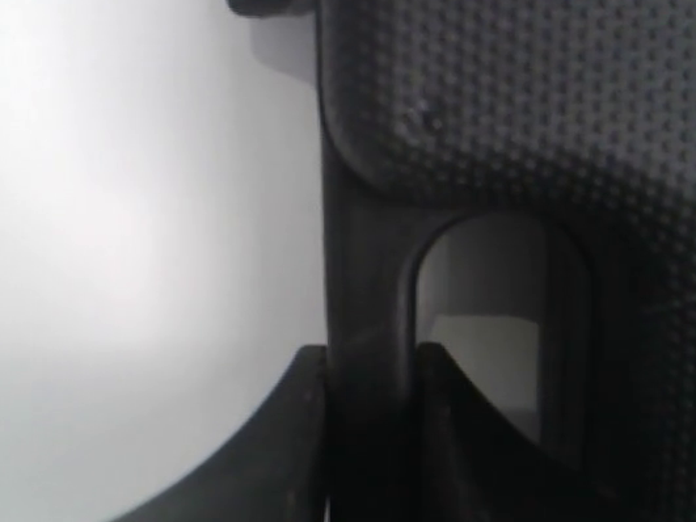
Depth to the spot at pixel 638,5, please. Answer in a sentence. The estimated depth of the spot at pixel 638,5 from the camera is 7.2cm.
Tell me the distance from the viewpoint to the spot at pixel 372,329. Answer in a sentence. The z-distance from the camera to the spot at pixel 372,329 is 9.5cm.
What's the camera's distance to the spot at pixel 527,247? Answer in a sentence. The spot at pixel 527,247 has a depth from the camera of 12.7cm.
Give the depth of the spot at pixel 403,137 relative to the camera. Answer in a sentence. The distance between the lens and the spot at pixel 403,137 is 7.6cm.
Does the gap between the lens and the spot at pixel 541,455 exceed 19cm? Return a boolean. false
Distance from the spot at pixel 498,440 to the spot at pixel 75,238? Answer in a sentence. The segment joining the spot at pixel 75,238 and the spot at pixel 498,440 has a length of 9.6cm.
